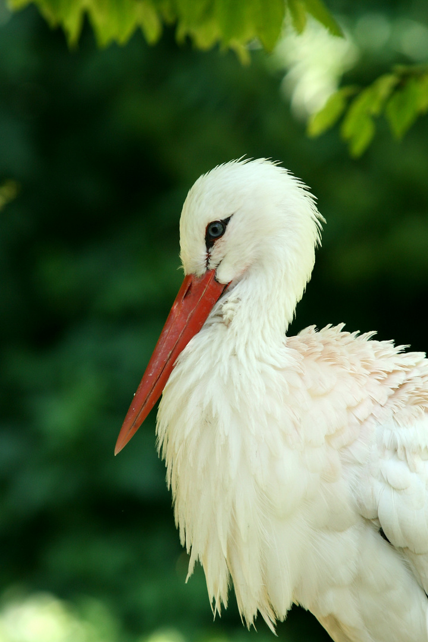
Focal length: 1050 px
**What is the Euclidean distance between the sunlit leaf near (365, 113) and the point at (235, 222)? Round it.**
16 centimetres

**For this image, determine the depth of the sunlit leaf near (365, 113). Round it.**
85 centimetres

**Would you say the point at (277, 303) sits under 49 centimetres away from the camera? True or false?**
false

